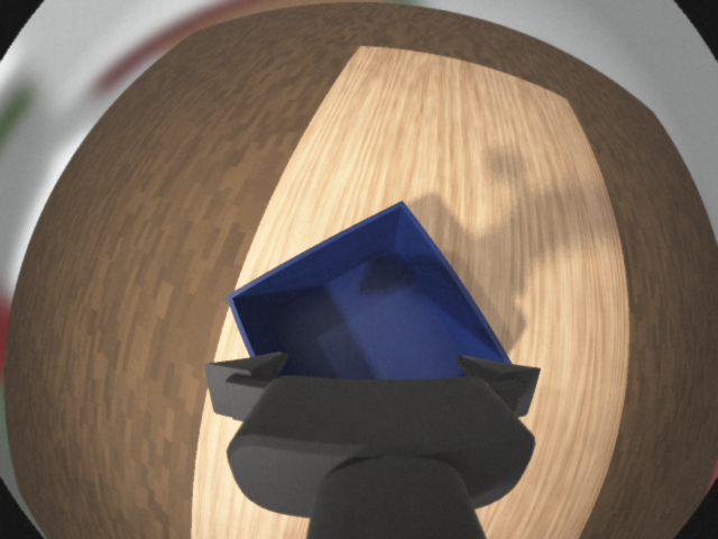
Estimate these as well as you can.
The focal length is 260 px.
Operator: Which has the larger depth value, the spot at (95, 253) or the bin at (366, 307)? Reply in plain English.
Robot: Of the spot at (95, 253) and the bin at (366, 307), the one farther from the camera is the spot at (95, 253).
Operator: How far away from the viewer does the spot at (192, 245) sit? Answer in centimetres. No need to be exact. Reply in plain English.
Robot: Relative to the camera, the spot at (192, 245) sits at a depth of 104 cm.
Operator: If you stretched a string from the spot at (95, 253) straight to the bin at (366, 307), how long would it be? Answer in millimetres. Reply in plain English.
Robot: The vector from the spot at (95, 253) to the bin at (366, 307) has a length of 1975 mm.
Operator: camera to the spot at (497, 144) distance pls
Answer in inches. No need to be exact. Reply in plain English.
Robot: From where the picture was taken, the spot at (497, 144) is about 12 in away.
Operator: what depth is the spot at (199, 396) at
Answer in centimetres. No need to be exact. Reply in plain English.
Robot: The estimated depth of the spot at (199, 396) from the camera is 81 cm.
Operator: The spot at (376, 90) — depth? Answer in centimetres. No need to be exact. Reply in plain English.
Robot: The spot at (376, 90) appears at a camera distance of 35 cm.
